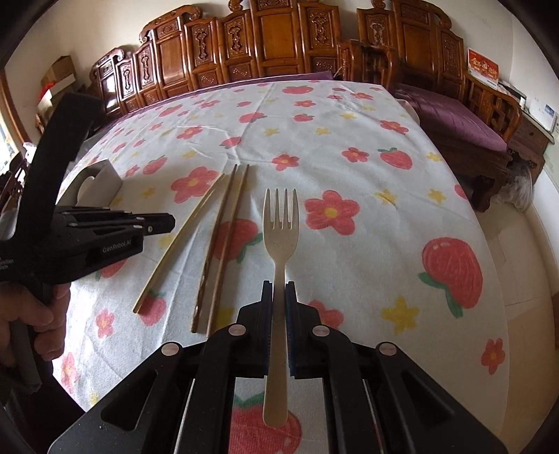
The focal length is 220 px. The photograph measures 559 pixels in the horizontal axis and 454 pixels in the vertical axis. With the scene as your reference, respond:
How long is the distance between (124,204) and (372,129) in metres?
0.409

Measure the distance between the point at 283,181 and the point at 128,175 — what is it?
0.297 m

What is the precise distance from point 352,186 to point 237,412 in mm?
240

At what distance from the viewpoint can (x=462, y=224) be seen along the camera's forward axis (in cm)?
17.6

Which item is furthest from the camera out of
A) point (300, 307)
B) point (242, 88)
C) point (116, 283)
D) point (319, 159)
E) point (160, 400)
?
point (242, 88)

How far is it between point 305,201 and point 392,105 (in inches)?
14.65

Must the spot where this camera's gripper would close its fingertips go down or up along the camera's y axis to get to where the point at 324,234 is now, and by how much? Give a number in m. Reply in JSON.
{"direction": "up", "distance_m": 0.038}

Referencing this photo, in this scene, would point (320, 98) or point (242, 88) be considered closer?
point (320, 98)

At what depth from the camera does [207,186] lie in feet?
0.835

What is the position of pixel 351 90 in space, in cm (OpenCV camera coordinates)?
(18.4, -36.3, 42.8)

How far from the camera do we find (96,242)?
83 mm

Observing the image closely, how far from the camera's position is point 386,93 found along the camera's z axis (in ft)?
1.371

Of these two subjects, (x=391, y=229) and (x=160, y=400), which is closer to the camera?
(x=160, y=400)

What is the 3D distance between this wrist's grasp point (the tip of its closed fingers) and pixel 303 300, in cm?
3.8

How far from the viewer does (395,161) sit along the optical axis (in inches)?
9.66

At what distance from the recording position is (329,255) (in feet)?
0.587

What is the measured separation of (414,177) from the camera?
225 millimetres

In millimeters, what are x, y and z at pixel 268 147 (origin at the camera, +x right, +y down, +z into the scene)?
(-14, -126, 288)

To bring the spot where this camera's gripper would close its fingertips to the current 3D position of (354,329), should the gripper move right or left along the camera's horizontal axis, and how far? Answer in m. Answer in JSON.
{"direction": "right", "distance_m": 0.055}

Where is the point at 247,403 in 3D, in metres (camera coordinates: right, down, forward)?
(-0.022, 0.118, 0.116)

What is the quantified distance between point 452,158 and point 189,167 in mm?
892

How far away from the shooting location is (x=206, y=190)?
0.816ft

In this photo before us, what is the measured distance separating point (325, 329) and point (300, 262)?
0.331 ft

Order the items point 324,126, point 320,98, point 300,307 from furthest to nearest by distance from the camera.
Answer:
1. point 320,98
2. point 324,126
3. point 300,307

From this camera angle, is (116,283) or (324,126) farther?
(324,126)

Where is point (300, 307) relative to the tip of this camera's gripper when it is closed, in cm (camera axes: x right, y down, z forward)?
(1.0, -0.2, -3.1)

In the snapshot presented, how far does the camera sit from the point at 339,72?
79.9 cm
